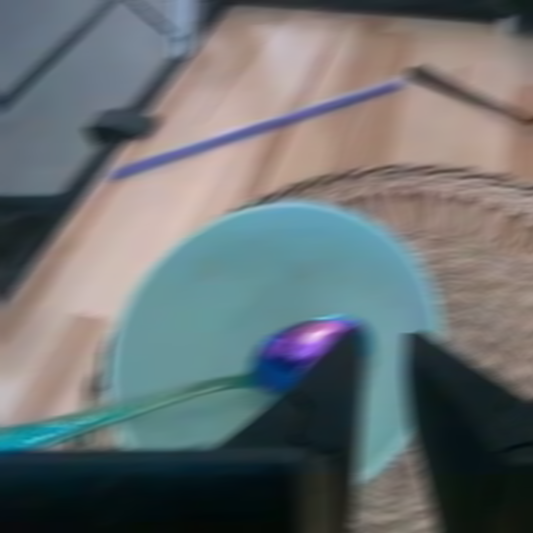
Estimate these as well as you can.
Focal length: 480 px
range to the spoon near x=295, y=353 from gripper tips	5.6 in
